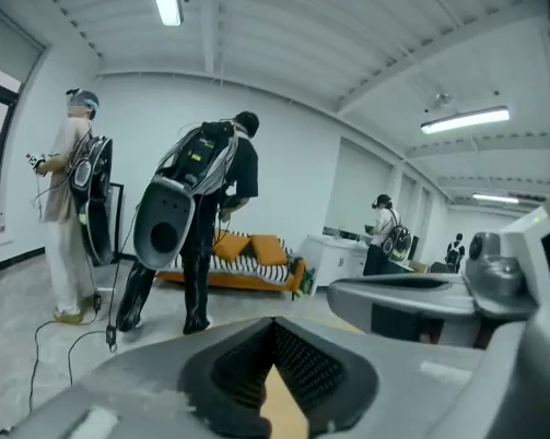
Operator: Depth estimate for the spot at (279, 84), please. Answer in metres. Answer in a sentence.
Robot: I'd estimate 1.94 m.
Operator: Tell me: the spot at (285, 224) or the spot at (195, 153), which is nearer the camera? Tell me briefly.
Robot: The spot at (195, 153), I think.
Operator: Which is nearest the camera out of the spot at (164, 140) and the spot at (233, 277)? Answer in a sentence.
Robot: I'd say the spot at (233, 277).
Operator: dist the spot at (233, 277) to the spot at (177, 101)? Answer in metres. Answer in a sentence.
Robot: It's about 2.36 m.
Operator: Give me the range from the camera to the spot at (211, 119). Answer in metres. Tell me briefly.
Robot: 1.92 m or so.
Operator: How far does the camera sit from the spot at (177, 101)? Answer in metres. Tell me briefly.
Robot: Looks like 1.76 m.
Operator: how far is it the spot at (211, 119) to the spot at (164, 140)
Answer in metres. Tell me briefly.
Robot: Best guess: 0.66 m.
